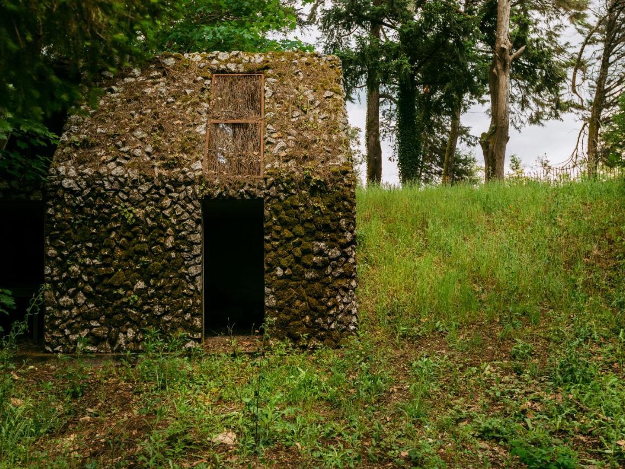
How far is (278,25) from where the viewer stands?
12.2m

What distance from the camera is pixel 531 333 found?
22.5 ft

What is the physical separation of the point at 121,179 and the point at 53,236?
131cm

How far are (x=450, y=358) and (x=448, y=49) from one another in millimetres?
12722

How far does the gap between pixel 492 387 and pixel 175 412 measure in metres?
3.91

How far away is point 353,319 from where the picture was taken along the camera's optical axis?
259 inches

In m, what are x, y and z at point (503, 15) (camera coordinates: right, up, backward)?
(6.51, 7.45, -14.68)

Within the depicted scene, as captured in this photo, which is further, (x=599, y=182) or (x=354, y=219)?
(x=599, y=182)

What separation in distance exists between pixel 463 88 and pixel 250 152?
39.6 ft

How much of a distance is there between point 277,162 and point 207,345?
305cm

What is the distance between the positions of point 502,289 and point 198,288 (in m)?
5.43

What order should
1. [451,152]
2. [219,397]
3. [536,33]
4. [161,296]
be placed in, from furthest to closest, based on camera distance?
[451,152] > [536,33] > [161,296] > [219,397]

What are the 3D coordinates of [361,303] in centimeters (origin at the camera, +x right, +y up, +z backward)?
(90, -126, -791)

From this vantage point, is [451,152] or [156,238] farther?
[451,152]

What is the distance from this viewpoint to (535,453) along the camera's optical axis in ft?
12.7

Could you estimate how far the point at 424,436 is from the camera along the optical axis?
4.56m

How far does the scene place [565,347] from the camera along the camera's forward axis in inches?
245

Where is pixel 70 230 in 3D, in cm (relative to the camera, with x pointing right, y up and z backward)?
(-364, 7, -641)

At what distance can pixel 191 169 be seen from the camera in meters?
6.62

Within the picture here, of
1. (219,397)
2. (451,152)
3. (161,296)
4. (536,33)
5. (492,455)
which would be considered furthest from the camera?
(451,152)

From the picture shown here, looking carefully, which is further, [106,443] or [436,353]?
[436,353]

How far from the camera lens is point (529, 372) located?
5775 mm

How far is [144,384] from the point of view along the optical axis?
18.2ft
